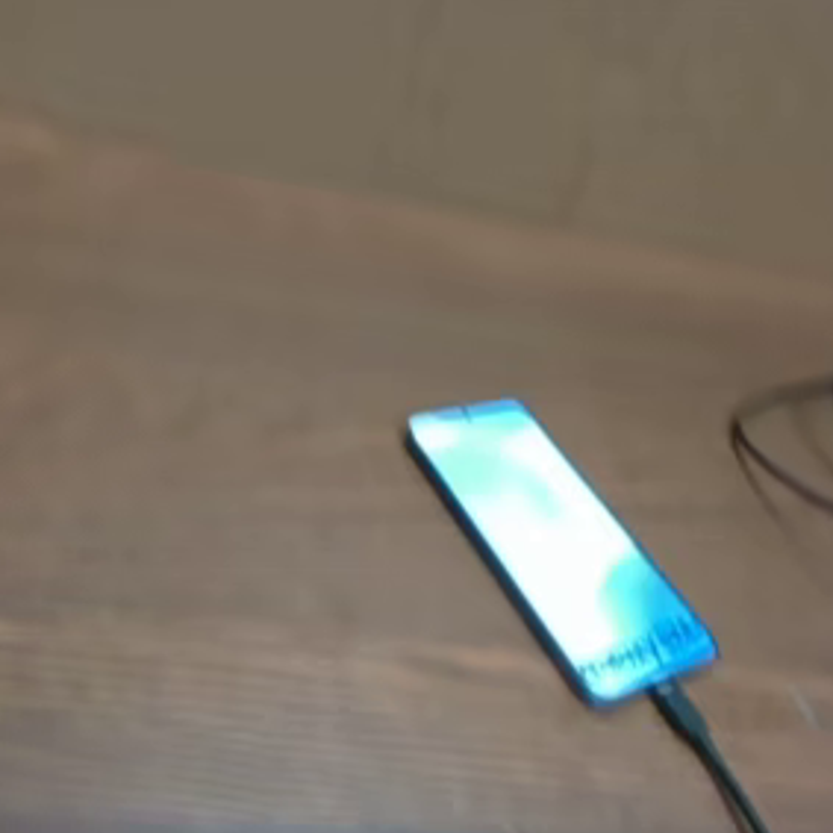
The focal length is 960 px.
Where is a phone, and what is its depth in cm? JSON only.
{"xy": [625, 637], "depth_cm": 39.5}
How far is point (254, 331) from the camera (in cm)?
50.4
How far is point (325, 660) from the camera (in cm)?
35.8
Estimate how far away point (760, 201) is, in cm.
72.5
